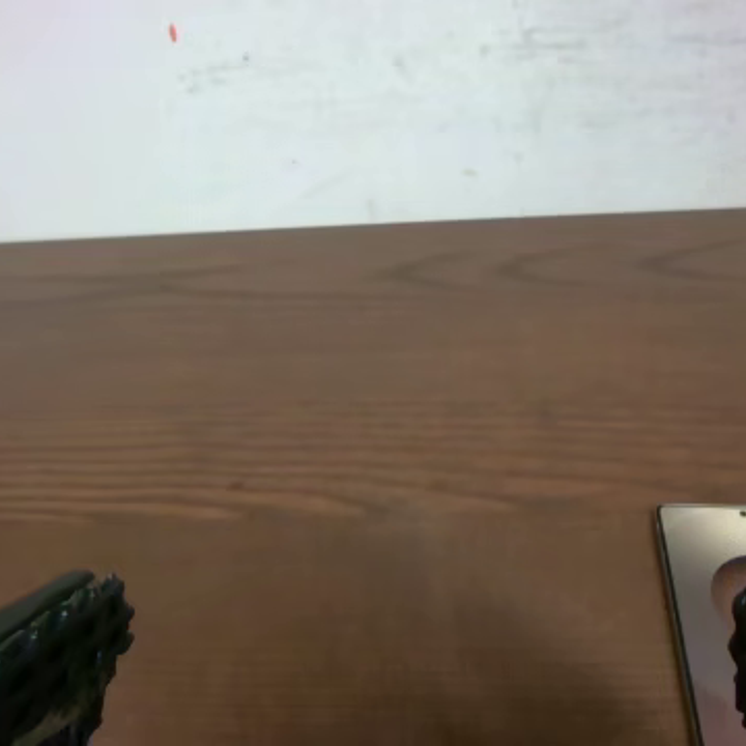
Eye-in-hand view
right shift needed to reach the phone? Reply YES or NO.
YES.
After a 10 in push forward along its pointing axis, is the end effector still shy of the phone? Reply YES or NO.
NO.
